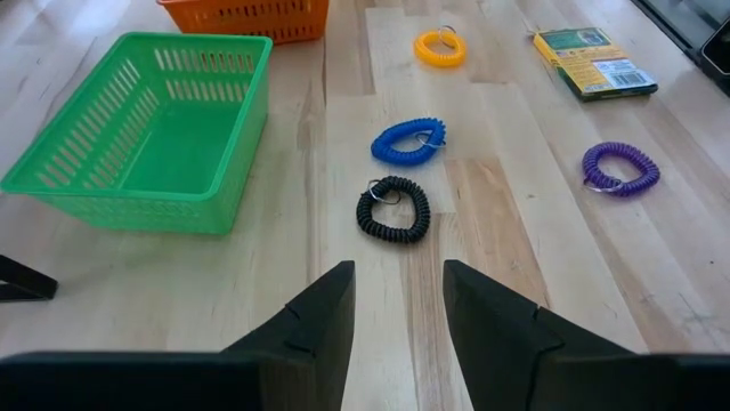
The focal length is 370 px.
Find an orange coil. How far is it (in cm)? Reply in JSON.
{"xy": [441, 61], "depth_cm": 34.7}
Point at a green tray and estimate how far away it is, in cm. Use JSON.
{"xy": [138, 160], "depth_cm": 27.0}
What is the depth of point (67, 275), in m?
0.221
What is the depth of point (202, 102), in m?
0.303
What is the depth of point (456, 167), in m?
0.278
